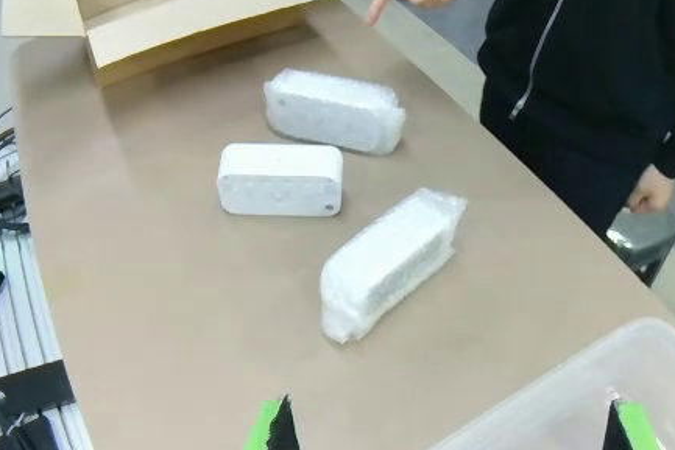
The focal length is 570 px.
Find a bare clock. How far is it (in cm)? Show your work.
Position in the image: (279, 176)
Opposite edges: (217, 180), (342, 180)
Size in the image = 342 - 217 = 125 px
Physical size ≈ 13.5 cm
Distance from the camera = focal length * physical size / size in the image = 570 * 13.5 / 125 = 61.6 cm
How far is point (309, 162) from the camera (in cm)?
59.0
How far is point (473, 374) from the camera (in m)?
0.541
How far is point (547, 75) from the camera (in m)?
0.760
